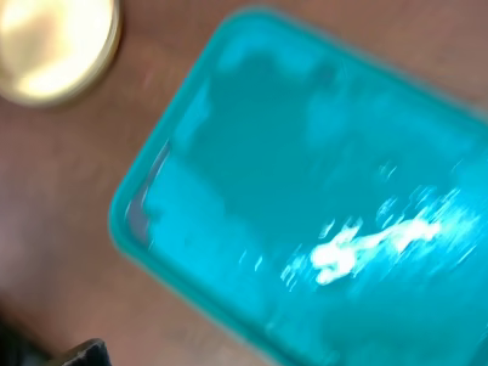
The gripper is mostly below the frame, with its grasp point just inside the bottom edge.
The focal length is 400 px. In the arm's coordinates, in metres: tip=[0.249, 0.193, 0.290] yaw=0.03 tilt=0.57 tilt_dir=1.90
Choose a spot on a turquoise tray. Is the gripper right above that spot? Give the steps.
Turquoise tray: pixel (356, 220)
Going straight down, the gripper lands at: (353, 286)
Error right in the image ≈ 0.003 m
Error up in the image ≈ 0.065 m
Image right, in the arm's axes = (cos(yaw), sin(yaw)) = (cos(0.03), sin(0.03)) = (1.000, 0.030)
Image up, in the arm's axes = (-sin(yaw), cos(yaw)) = (-0.030, 1.000)
Move = error right × image right + error up × image up = 0.003 × (1.000, 0.030) + 0.065 × (-0.030, 1.000) = (0.001, 0.065) m
Goal = tip + move = (0.249, 0.193) + (0.001, 0.065) = (0.250, 0.258) m
Distance to move = √(0.001² + 0.065²) = 0.065 m
Lined up (within 0.02 m)? 0.065 ≥ 0.02, so no
